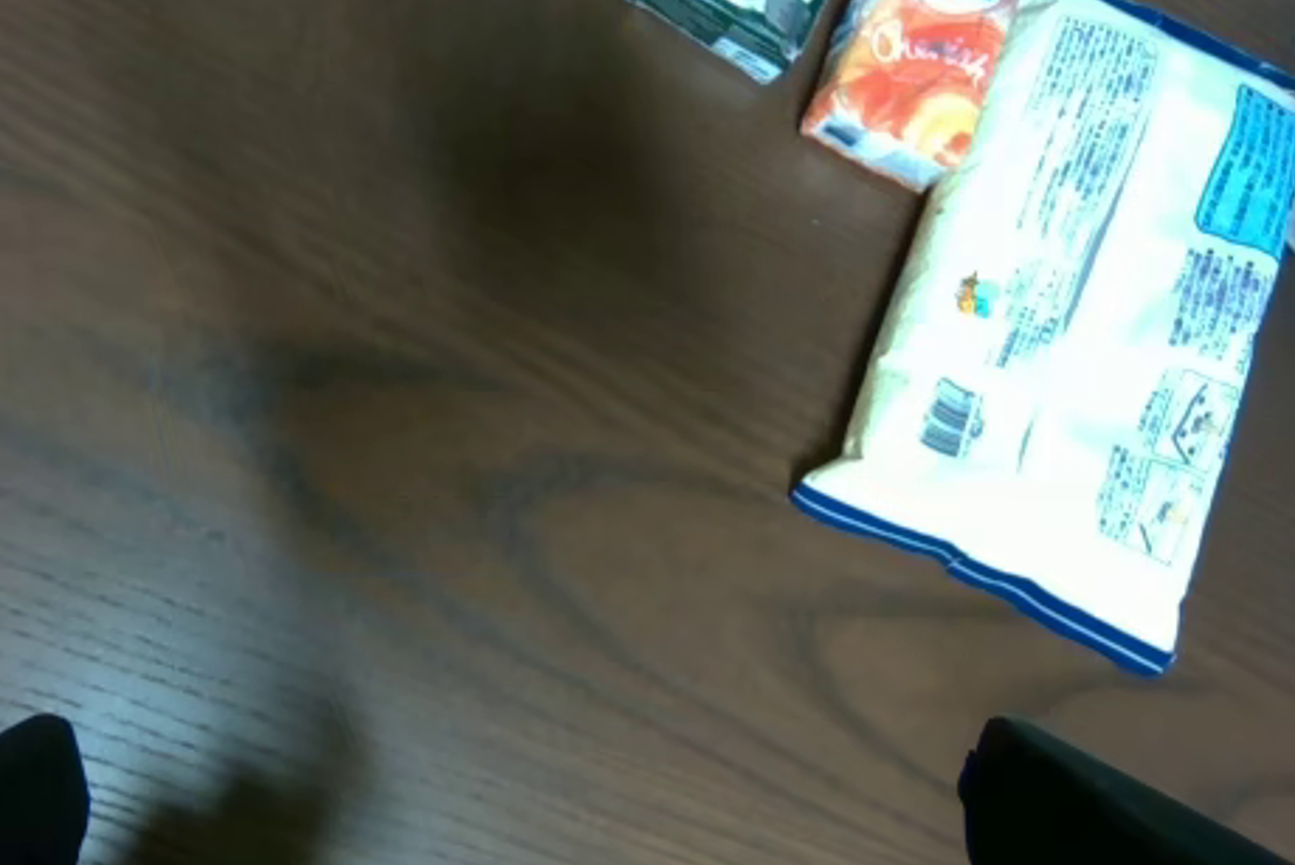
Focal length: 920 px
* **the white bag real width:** 116 mm.
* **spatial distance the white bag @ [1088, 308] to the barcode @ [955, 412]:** 57 mm.
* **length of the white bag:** 200 mm.
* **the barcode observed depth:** 295 mm.
